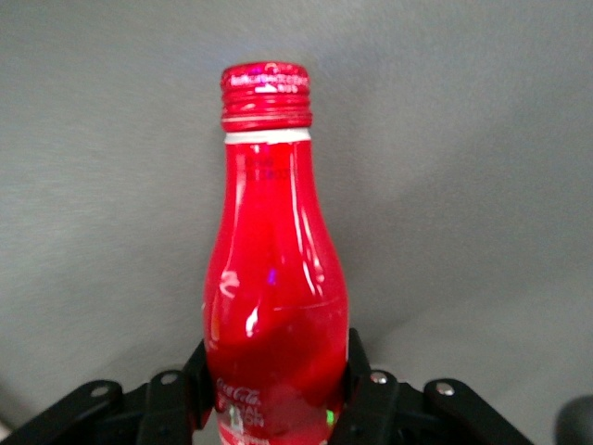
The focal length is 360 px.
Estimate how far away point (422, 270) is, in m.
0.152
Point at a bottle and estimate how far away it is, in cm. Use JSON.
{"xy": [274, 306], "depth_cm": 10.8}
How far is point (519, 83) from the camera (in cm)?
13.7
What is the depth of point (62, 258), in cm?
14.0
